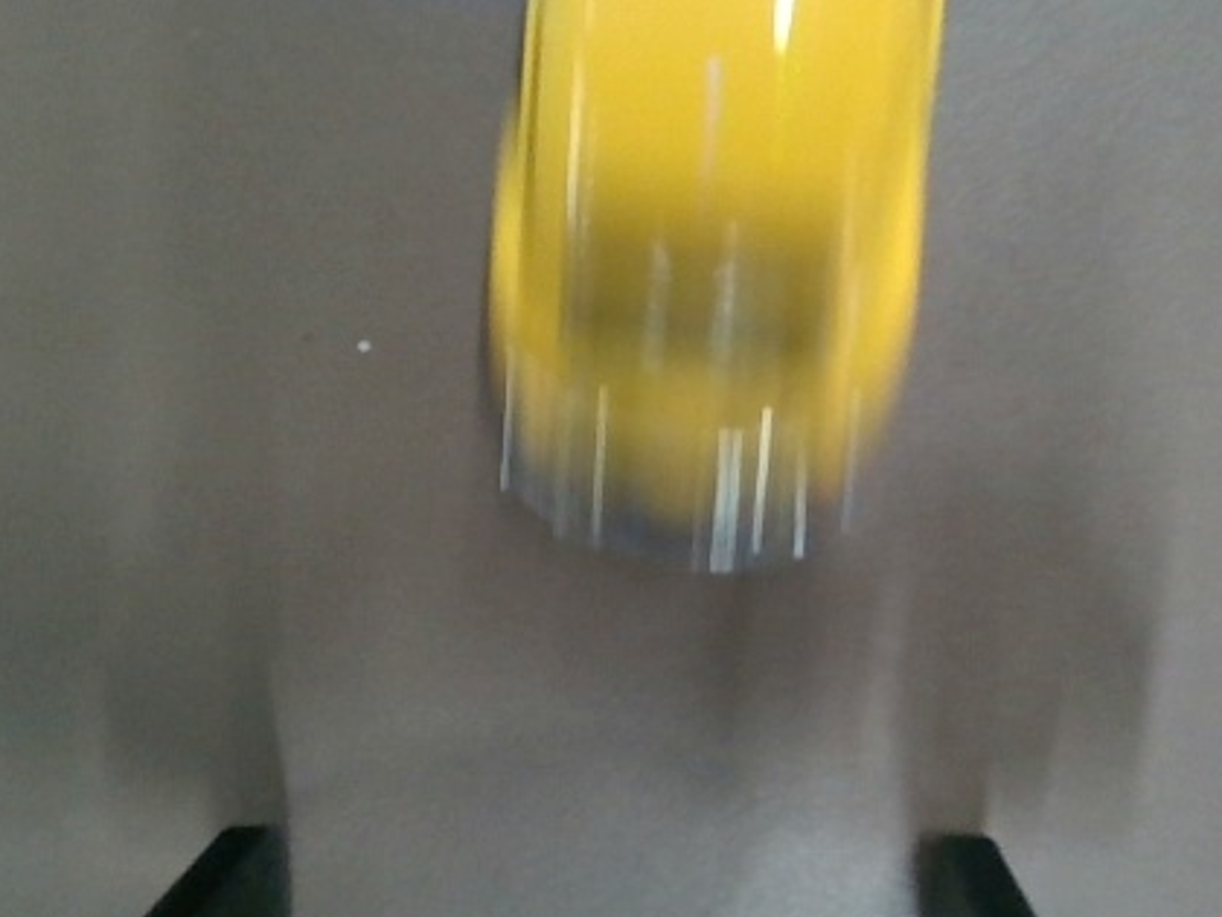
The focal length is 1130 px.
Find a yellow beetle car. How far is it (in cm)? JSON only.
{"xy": [708, 211], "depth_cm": 11.7}
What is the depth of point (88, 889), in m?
0.149
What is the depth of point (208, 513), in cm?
14.2
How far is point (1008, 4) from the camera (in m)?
0.133
